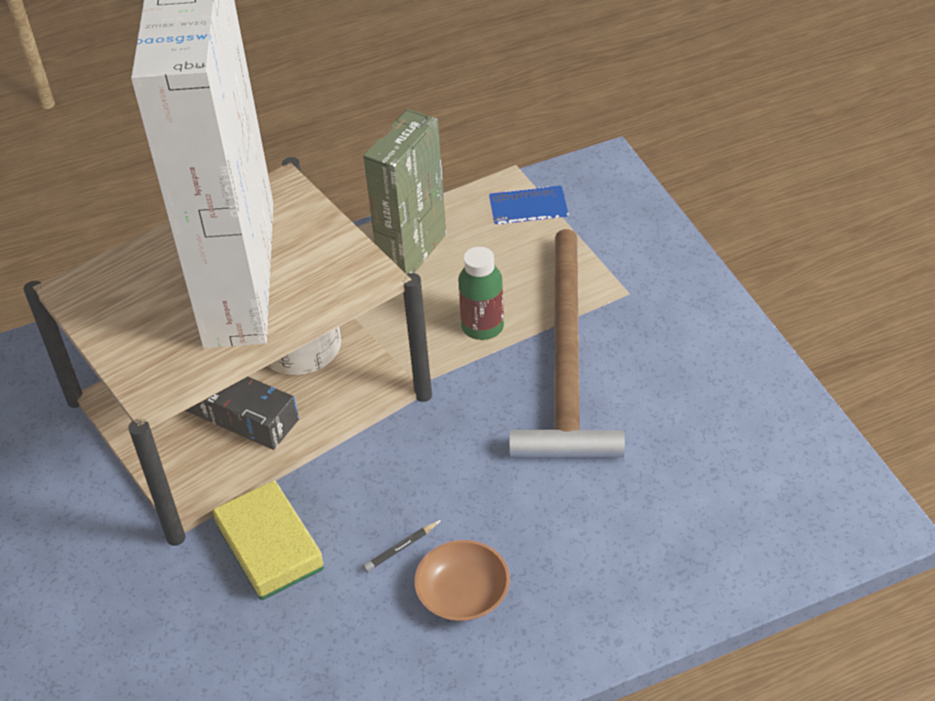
What distance is the surface at (512, 432) from the camera at? Reply in plain English.
=> Somewhere near 1.40 m.
Can you estimate how far the sponge at (268, 540) is from the box at (406, 190)? Reply in plain English.
=> It's about 0.40 m.
Give me the range from the camera to the surface at (202, 321). Reply in plain English.
=> That's 1.28 m.
What's the camera depth reading for the sponge at (268, 540)? Reply in plain English.
=> 1.33 m or so.
The surface at (356, 419) is how far from the hammer at (566, 376)? Reply in plain English.
=> Estimated: 0.21 m.
Distance of the hammer at (566, 376) from the lens? Reply in plain English.
=> That's 1.45 m.
which is deeper the box at (406, 190) or the surface at (319, 182)
Reply in plain English.
=> The surface at (319, 182) is further.
